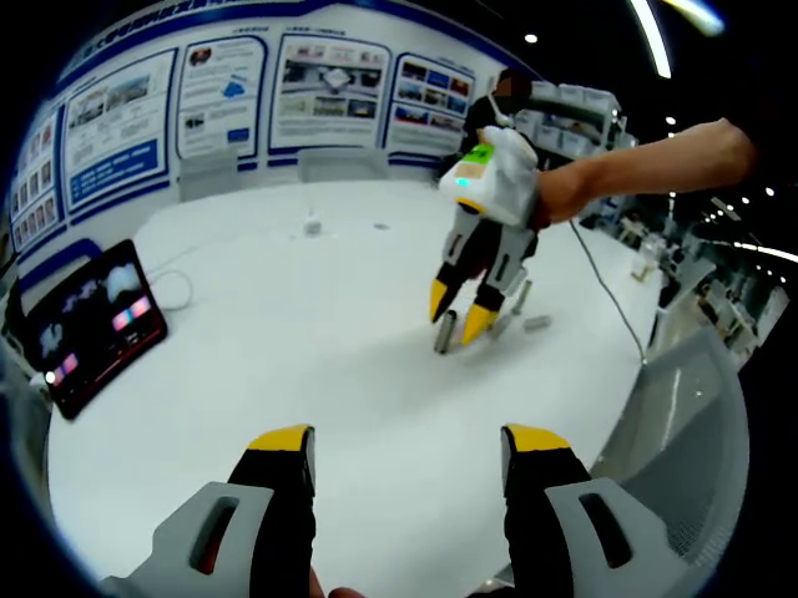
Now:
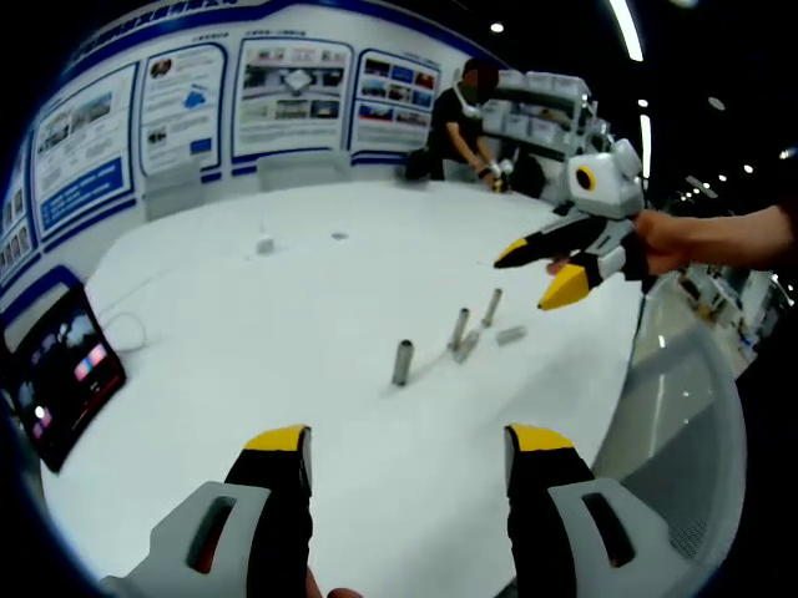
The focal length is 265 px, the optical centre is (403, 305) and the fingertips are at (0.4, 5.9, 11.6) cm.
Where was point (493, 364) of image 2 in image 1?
[520, 346]
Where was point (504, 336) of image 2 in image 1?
[530, 324]
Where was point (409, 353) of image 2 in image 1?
[452, 323]
